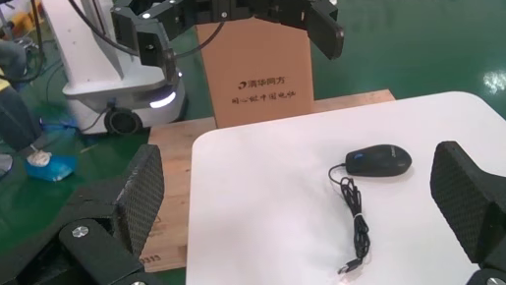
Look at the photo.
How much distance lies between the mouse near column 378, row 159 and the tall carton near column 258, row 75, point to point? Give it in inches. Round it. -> Around 37 in.
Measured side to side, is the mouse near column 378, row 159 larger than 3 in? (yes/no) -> No.
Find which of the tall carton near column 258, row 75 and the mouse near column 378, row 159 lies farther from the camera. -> The tall carton.
